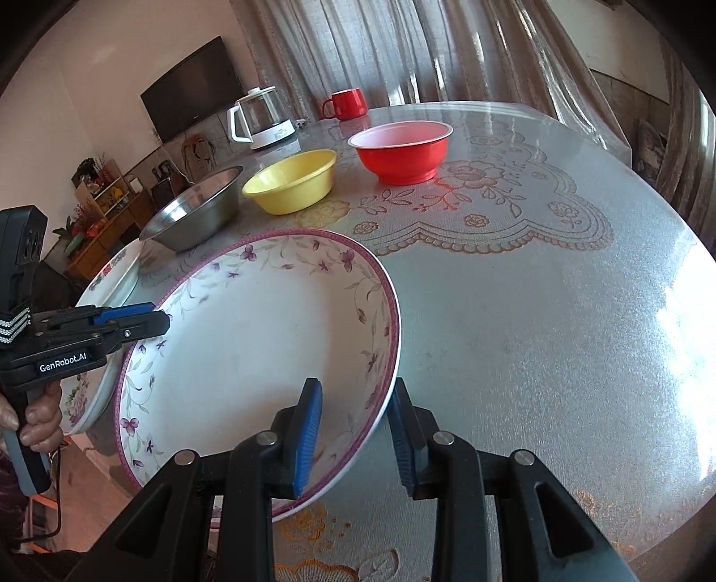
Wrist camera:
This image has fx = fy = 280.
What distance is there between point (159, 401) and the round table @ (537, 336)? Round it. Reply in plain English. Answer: That's roughly 25 centimeters.
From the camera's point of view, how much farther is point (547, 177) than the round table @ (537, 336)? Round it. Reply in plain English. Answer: by 10 centimeters
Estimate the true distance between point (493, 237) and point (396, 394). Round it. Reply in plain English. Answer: It comes to 15 centimeters.
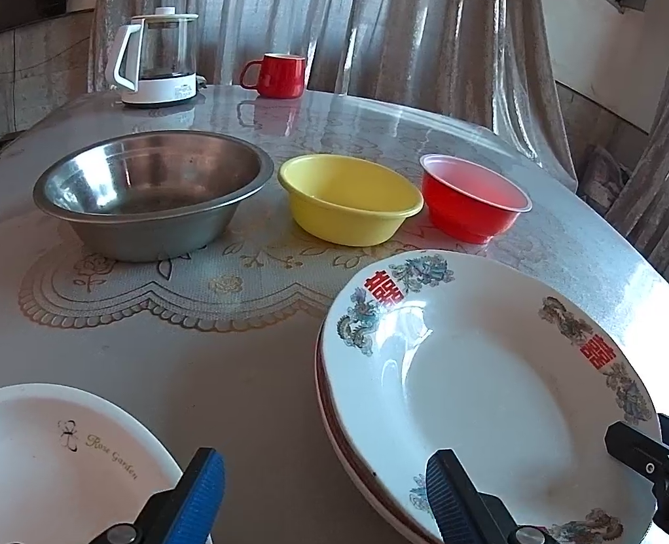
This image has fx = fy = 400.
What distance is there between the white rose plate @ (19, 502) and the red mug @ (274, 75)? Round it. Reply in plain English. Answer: That's roughly 75 centimeters.
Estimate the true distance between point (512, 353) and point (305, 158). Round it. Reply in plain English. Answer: It comes to 23 centimeters.
